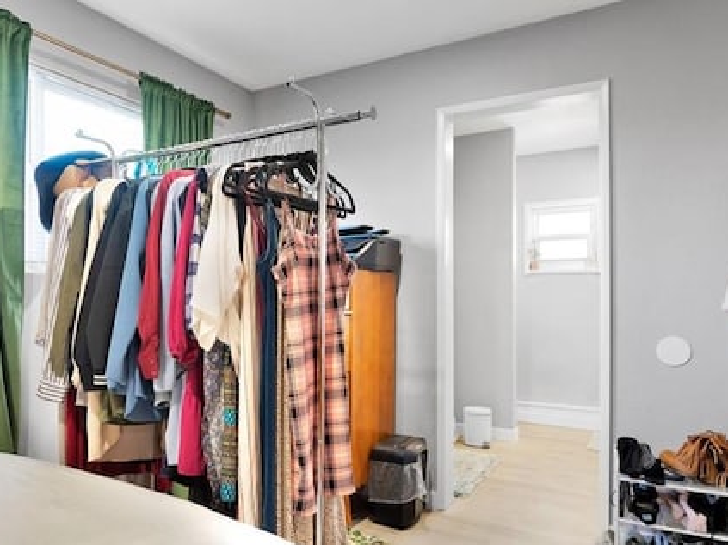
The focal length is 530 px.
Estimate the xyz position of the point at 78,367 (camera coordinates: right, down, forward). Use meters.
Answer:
(-0.92, 0.31, 1.61)

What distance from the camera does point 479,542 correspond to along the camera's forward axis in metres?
2.62

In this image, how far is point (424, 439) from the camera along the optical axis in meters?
3.06

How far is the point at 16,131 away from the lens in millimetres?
2017

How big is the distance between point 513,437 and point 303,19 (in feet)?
12.0

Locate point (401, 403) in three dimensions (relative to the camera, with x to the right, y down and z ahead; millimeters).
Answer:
(212, 776, 3142)

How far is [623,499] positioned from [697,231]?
1.23 m

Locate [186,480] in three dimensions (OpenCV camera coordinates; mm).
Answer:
(-592, 693, 1686)

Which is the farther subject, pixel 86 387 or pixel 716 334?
pixel 716 334

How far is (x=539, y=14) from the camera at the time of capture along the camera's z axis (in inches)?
109

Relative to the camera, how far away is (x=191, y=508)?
3.66 feet

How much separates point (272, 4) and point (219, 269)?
1.66 meters

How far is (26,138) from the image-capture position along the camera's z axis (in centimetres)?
222

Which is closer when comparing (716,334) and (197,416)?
(197,416)

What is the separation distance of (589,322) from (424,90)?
122 inches

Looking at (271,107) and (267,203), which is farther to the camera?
(271,107)

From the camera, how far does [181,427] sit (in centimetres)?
157

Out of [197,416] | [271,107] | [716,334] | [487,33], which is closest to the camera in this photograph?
[197,416]

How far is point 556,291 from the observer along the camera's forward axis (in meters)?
5.36

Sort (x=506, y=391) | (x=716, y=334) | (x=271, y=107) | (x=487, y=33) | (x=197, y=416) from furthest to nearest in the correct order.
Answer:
(x=506, y=391)
(x=271, y=107)
(x=487, y=33)
(x=716, y=334)
(x=197, y=416)

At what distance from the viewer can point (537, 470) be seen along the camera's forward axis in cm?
382

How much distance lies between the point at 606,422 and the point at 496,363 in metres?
2.14

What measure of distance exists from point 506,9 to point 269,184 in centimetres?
174
